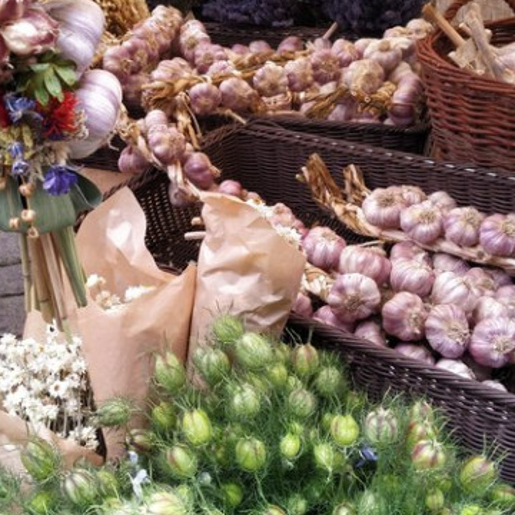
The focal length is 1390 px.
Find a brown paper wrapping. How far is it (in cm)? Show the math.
Location: (133, 319)
Edge pixels: (122, 451), (125, 188)
Size in pixels = √((125 - 122)² + (451 - 188)²) = 263 px
True size ≈ 33.3 cm
Depth = focal length × true size / size in pixels = 1390 × 33.3 / 263 = 176.0 cm
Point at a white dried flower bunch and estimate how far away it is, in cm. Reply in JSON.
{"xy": [43, 385], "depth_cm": 178.8}
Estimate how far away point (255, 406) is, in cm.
165.1
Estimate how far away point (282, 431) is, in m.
1.670
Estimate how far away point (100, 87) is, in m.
1.759
